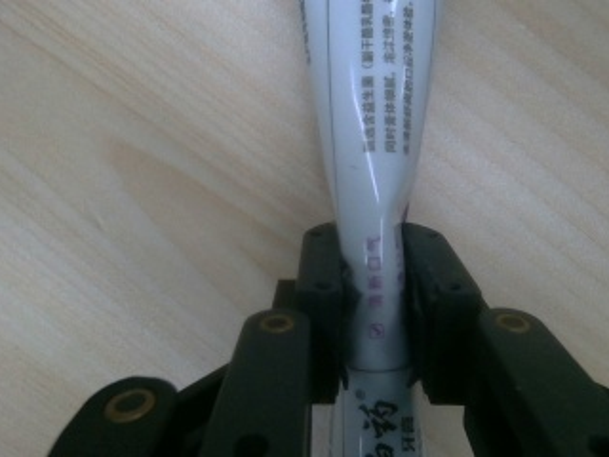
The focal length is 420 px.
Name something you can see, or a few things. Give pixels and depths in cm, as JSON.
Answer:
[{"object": "toothpaste tube", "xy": [370, 143], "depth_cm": 7.6}]

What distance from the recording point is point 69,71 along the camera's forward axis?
0.118 m

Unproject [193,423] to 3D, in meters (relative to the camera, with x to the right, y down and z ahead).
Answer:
(-0.017, 0.029, 0.063)

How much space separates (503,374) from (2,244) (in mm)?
135

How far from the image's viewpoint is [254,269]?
0.396 ft

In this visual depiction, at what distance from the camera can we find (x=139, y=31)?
11.5 cm

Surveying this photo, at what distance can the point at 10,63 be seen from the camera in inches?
4.68

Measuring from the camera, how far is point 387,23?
0.072m

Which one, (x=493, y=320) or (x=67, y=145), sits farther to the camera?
(x=67, y=145)

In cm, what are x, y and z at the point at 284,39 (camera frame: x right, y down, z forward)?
(-0.5, -5.1, 11.2)

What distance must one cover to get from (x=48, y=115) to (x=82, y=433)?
0.322ft

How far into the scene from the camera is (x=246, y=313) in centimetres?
12.2

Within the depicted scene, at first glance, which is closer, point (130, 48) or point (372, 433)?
point (372, 433)

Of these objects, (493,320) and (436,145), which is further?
(436,145)

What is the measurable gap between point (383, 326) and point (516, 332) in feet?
0.080

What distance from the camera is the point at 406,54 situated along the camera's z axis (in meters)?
0.074

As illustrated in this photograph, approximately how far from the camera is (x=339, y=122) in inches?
3.05

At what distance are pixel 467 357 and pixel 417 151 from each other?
40 mm
